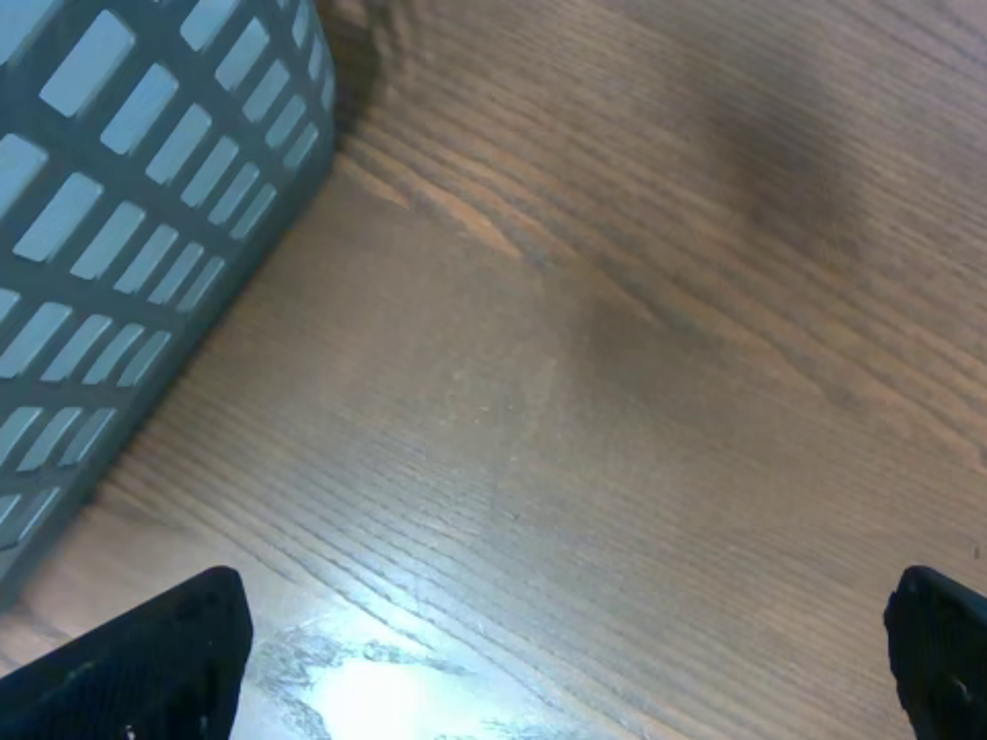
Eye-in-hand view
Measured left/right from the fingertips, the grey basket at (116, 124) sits 119 millimeters to the left.
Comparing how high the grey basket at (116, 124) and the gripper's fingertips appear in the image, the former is higher.
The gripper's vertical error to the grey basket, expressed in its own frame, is 54 millimeters up.
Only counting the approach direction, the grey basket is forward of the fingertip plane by 117 millimeters.
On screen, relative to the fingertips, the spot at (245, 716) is lower.
